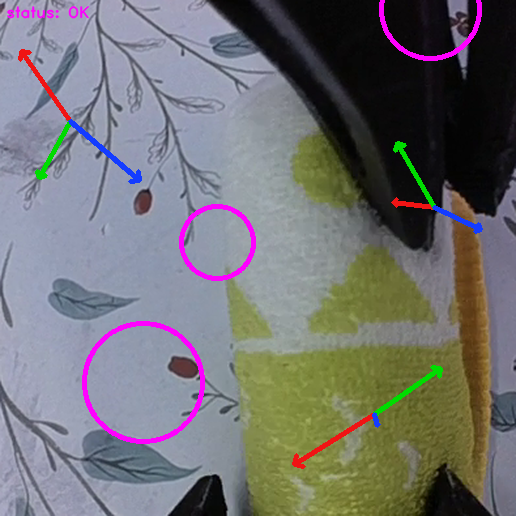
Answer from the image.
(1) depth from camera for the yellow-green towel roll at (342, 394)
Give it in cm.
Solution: 7.5 centimetres
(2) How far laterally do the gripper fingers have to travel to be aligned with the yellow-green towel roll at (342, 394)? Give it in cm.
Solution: right: 0.3 centimetres
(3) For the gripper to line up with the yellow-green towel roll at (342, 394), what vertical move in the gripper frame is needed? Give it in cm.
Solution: up: 3.6 centimetres
